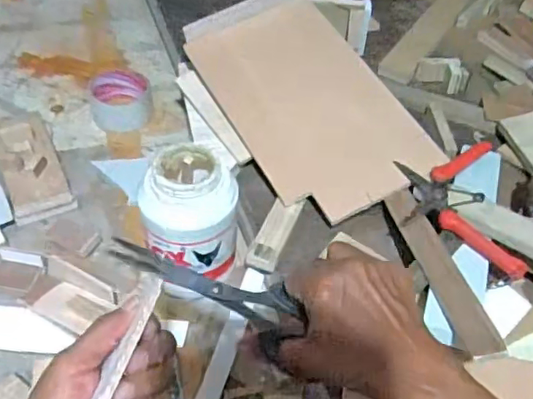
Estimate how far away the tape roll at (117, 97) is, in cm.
79.1
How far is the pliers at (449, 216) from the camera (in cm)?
59.5
